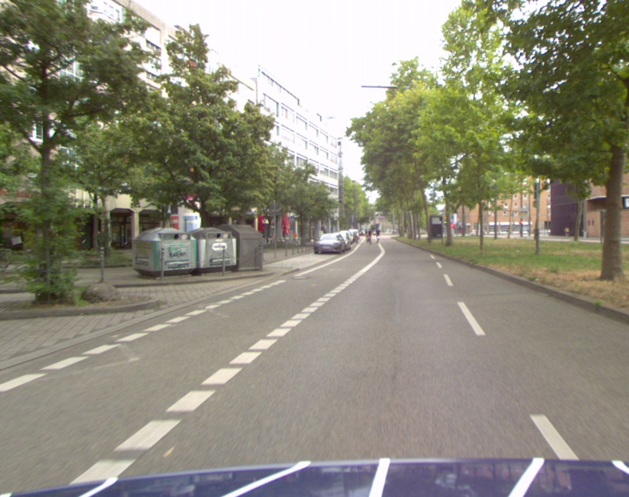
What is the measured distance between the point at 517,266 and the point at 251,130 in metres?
11.6

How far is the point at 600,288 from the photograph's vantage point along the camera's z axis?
10002 mm

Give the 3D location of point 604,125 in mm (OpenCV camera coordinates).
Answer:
(6656, -2819, 9380)

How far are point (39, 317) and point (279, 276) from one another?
28.5 ft

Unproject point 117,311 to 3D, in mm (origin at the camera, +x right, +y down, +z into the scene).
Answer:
(-3943, 1283, 10257)

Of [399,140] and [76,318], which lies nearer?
[76,318]

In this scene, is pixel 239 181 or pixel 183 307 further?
pixel 239 181

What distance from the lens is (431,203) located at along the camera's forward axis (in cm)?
4188

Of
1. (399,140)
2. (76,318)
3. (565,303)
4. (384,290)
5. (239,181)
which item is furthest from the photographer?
(399,140)

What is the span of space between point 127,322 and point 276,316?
2.91 m

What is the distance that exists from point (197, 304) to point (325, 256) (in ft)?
58.9

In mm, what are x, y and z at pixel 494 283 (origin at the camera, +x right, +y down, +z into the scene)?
(5689, 1118, 13557)

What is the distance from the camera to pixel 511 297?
1073 centimetres

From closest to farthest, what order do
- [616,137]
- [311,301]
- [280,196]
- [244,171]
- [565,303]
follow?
[616,137] → [565,303] → [311,301] → [244,171] → [280,196]

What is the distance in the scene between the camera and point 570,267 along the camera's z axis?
14989 millimetres

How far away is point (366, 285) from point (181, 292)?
17.7 feet

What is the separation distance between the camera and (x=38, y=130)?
9.97 m

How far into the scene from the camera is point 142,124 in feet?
52.8

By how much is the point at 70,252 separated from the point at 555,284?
11437mm

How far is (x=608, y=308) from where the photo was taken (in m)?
7.64

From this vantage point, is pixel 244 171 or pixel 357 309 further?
pixel 244 171

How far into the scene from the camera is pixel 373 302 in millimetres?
10640

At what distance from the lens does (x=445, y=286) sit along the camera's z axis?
13.5 m
